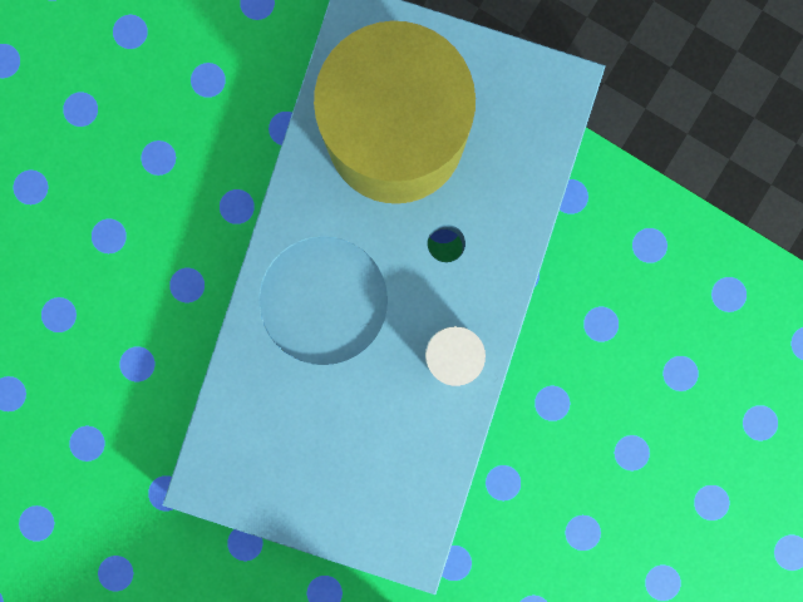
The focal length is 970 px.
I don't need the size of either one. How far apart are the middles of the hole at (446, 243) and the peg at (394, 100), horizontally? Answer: 0.05 metres
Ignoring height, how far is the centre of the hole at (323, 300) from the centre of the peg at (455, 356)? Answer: 0.05 metres
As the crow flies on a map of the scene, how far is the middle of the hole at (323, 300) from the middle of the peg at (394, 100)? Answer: 0.07 metres
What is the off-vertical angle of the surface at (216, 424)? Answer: 90°
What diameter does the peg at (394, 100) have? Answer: 0.05 metres
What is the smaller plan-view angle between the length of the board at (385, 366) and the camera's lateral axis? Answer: 72°
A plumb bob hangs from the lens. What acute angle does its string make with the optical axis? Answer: 2°
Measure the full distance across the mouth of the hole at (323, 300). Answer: 0.05 metres
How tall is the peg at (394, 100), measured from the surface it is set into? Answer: 0.05 metres
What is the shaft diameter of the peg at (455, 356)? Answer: 0.02 metres
